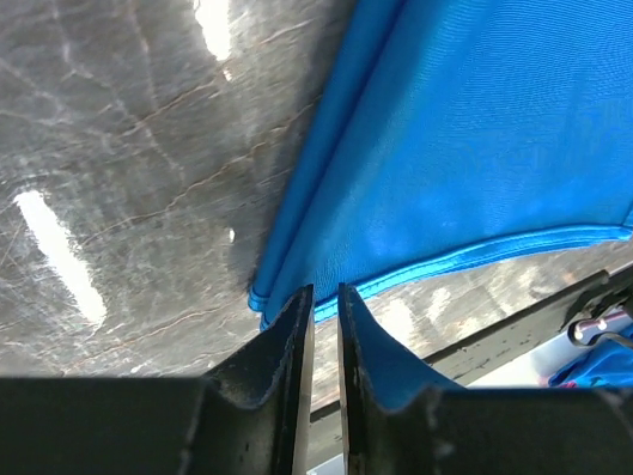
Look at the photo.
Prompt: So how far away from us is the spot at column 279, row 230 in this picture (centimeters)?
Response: Close to 14.0 cm.

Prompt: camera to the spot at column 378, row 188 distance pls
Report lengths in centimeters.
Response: I'd estimate 14.6 cm.

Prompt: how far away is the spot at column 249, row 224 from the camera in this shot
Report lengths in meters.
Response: Close to 0.134 m.

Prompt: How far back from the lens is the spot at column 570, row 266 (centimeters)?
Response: I'd say 33.5 cm.

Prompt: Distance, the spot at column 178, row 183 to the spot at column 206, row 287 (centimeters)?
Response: Approximately 4.6 cm.

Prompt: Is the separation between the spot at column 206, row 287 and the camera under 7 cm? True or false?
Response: False.

